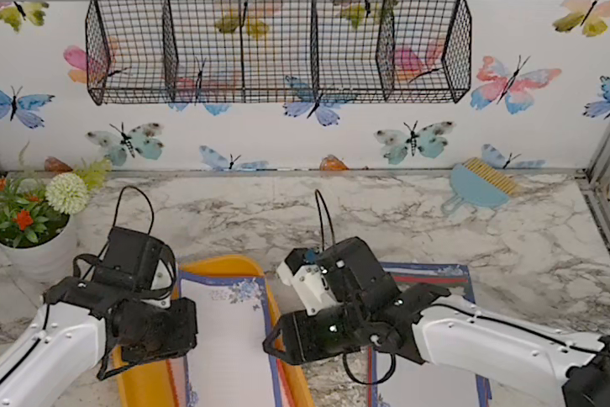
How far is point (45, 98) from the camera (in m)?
1.140
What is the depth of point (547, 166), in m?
1.268
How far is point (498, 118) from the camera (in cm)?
117.5
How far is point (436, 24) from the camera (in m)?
0.983
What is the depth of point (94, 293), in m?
0.631
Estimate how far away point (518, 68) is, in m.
1.100
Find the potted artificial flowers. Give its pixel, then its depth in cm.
(31, 220), 96.4 cm
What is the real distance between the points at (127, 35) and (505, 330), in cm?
72.5
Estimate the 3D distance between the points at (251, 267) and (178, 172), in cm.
34.7
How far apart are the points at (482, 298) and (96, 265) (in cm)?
65.7
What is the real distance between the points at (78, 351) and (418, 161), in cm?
86.1
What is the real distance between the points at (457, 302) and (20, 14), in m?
0.810
